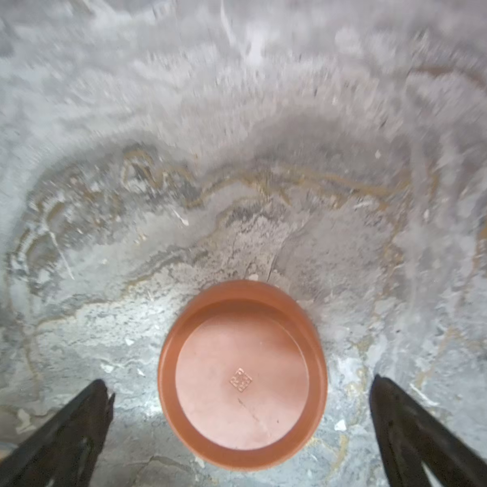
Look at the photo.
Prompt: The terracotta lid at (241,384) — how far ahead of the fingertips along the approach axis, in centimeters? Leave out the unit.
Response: 2.6

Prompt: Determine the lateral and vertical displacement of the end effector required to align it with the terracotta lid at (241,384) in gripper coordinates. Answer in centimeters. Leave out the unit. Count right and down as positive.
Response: [-0.2, 2.9]

